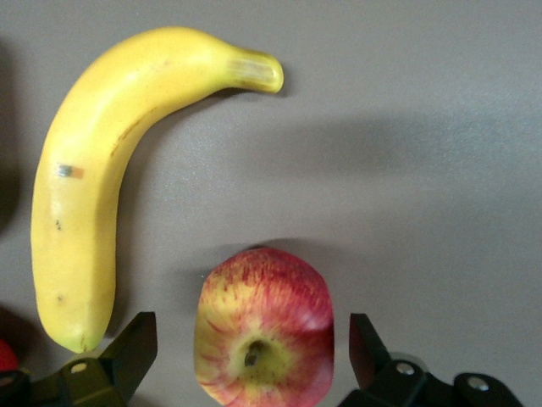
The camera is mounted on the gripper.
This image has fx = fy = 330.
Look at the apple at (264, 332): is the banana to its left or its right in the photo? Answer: Left.
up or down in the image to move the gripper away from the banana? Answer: Down.
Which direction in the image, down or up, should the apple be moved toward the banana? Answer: Up.
